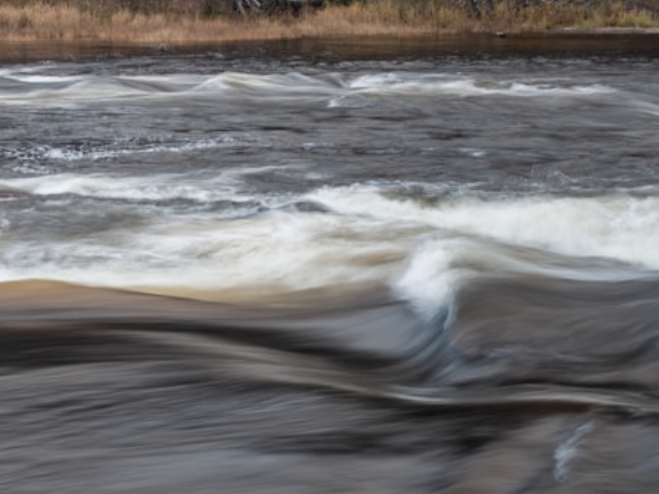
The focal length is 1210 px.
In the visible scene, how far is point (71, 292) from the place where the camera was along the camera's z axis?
690 centimetres

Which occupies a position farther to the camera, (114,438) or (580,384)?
(580,384)

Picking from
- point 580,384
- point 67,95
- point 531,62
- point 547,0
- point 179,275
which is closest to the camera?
point 580,384

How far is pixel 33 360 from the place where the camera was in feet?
17.4

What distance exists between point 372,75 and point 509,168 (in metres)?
10.1

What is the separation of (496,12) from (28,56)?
17.3m

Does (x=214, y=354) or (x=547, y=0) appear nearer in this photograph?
(x=214, y=354)

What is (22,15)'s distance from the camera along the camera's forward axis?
34.1m

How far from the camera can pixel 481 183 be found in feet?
34.9

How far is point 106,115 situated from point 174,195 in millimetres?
6279

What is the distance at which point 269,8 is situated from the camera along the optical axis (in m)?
41.3

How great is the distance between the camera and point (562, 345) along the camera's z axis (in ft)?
19.8

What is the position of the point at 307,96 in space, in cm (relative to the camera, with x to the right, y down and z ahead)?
(-35, -228, 1847)

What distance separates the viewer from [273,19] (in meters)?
38.4

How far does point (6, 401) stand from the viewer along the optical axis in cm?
466

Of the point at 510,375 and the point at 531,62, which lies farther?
the point at 531,62

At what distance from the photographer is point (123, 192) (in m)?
10.5

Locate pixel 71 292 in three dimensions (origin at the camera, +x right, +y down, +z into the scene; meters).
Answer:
(-1.50, 0.26, 6.90)

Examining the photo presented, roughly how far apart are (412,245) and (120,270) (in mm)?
1966

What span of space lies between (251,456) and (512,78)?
16.8 m

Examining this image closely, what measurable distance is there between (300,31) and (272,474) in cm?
3264

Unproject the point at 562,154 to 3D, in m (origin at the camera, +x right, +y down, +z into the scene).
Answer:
(2.33, -0.93, 12.45)

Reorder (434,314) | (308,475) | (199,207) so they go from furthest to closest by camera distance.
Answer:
1. (199,207)
2. (434,314)
3. (308,475)
